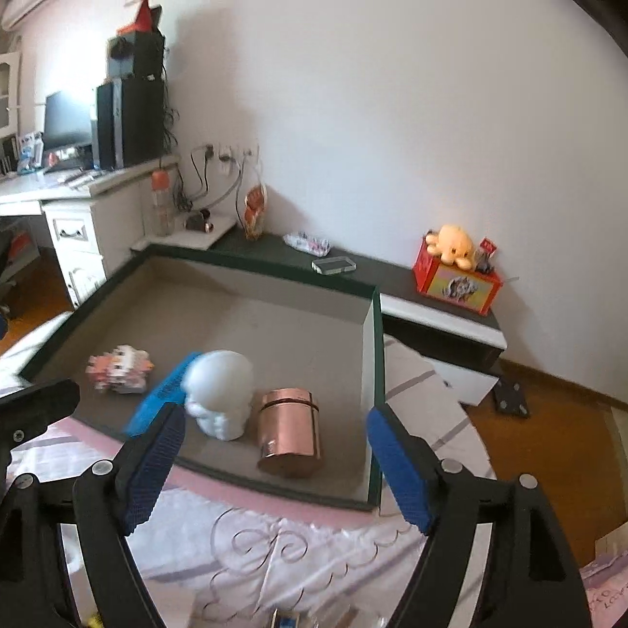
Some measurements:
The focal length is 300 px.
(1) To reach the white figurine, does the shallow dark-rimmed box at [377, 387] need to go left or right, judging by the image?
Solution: Left
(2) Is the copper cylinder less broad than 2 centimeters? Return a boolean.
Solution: False
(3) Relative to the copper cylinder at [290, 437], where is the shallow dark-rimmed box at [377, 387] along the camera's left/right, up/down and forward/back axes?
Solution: Right 6.8 centimeters, then up 2.5 centimeters, then forward 3.4 centimeters
